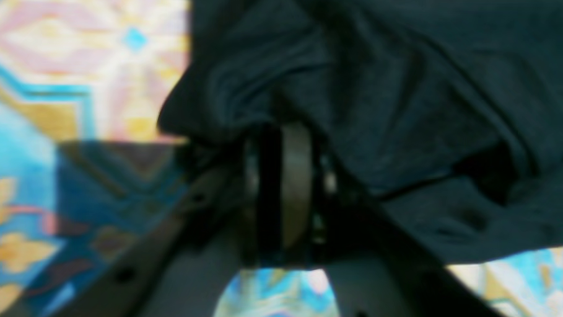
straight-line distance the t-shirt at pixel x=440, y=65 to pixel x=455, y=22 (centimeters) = 1.8
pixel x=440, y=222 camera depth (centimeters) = 13.4
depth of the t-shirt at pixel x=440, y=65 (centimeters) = 13.0
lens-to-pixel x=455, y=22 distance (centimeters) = 13.1
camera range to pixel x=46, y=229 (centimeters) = 10.6
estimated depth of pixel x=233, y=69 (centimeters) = 10.8
